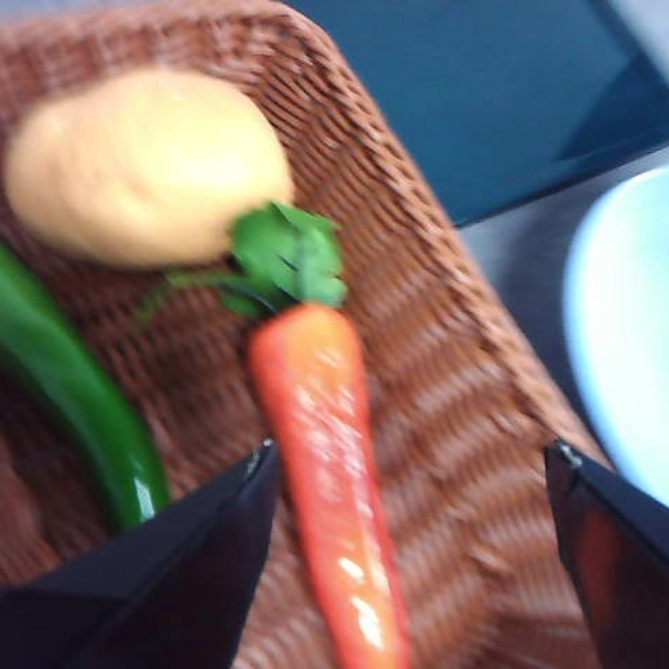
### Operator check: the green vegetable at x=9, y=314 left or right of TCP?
Left.

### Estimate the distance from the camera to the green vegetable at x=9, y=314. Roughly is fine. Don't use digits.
One hundred ninety-nine millimetres.

